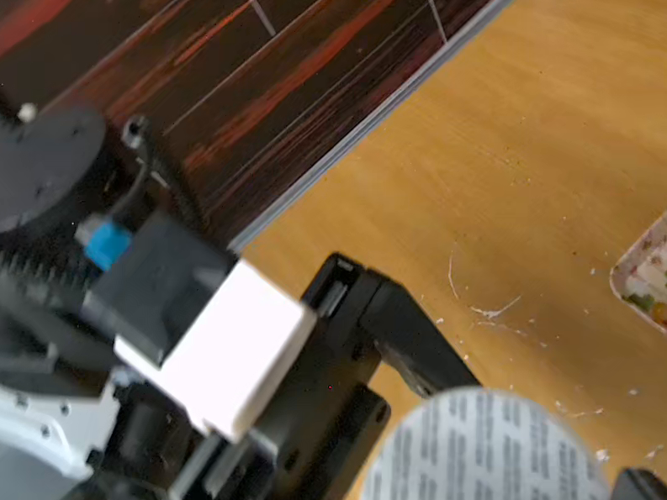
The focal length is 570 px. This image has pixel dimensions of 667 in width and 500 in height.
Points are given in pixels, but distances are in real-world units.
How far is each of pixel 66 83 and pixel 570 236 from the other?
56.2 centimetres

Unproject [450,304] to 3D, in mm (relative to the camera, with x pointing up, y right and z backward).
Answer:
(-47, 118, -567)

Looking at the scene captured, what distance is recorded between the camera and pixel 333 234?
0.698m

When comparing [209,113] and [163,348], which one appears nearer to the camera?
[163,348]

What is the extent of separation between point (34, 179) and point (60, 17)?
48.4 cm

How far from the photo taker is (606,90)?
0.611 metres

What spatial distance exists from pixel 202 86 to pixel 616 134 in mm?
488

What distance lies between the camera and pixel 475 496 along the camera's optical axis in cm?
12.1

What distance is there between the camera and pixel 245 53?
710 mm

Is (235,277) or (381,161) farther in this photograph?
(381,161)

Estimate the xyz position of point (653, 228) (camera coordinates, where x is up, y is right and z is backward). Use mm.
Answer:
(20, 284, -491)

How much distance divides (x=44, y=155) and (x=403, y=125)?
588 mm

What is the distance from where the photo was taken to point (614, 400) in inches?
17.82

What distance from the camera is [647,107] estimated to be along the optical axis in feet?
1.886

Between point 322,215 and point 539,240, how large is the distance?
276 millimetres

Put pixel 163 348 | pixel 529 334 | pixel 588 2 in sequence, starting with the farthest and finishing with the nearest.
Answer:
pixel 588 2 > pixel 529 334 > pixel 163 348

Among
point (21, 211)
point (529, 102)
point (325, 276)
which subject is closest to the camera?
point (21, 211)

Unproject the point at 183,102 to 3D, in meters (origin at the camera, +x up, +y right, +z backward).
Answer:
(0.177, -0.188, -0.704)

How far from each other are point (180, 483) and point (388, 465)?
103 mm

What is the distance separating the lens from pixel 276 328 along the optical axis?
133 millimetres

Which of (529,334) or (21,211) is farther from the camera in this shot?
(529,334)

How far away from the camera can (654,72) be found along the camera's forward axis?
0.592 m

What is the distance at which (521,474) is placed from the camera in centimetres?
12.1
